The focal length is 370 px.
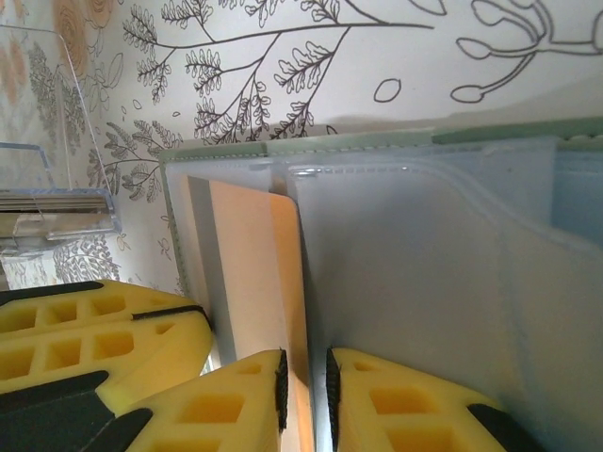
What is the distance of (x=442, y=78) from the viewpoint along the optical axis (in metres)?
0.07

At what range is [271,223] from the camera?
0.09m

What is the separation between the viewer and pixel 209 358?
0.14 meters

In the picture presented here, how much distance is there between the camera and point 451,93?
6.5cm

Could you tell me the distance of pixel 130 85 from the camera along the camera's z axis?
145 mm

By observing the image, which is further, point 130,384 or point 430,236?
point 130,384

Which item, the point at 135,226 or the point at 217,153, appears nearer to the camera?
the point at 217,153

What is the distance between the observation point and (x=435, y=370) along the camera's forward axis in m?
0.08

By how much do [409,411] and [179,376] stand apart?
0.237 ft

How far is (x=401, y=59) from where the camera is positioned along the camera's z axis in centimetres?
7.0

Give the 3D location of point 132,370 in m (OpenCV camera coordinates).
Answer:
(-0.045, 0.038, 0.096)

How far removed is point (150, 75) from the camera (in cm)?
13.3

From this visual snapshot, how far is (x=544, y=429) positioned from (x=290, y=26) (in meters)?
0.10

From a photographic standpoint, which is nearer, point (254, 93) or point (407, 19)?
point (407, 19)

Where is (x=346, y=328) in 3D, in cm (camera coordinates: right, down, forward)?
(1.0, 2.5, 9.0)

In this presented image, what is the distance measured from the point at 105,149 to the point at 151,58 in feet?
0.22
